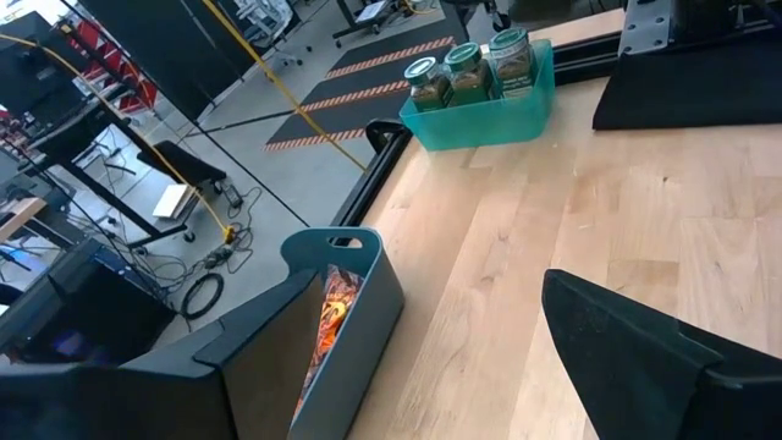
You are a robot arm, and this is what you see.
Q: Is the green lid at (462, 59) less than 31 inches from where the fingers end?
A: yes
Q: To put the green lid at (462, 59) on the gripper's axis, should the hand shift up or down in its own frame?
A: up
